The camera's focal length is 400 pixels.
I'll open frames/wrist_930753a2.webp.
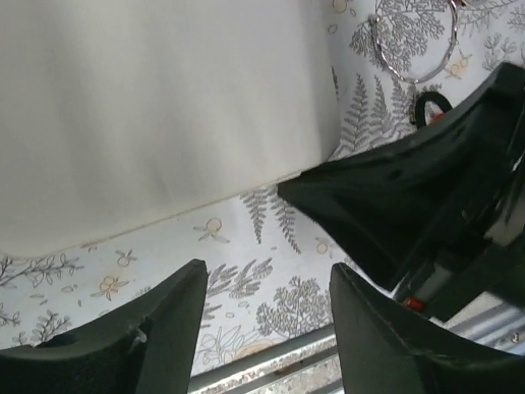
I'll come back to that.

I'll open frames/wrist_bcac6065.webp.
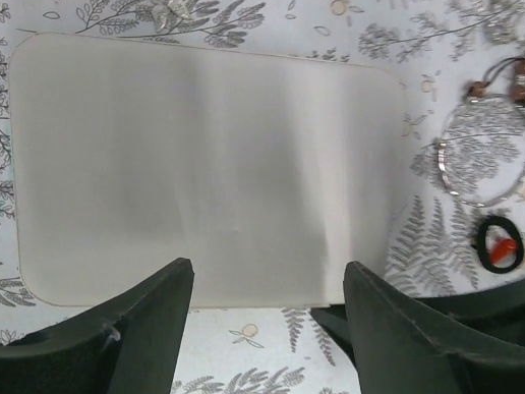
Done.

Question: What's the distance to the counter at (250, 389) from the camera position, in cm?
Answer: 23.0

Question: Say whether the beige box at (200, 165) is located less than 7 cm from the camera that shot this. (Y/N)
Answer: N

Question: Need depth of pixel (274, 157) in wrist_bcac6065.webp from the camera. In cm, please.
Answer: 16.4

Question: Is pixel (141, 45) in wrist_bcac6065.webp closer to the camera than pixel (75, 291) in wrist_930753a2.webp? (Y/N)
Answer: Y

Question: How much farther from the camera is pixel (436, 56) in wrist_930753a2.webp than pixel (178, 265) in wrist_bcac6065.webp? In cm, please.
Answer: 11.9

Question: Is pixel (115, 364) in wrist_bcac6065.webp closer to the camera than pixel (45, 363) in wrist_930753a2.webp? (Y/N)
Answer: N

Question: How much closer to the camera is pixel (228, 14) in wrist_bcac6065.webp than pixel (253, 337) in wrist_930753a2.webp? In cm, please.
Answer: 4.9

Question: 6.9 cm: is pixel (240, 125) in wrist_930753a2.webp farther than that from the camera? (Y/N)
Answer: Y

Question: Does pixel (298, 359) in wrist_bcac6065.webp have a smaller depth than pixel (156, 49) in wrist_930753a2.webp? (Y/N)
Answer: N

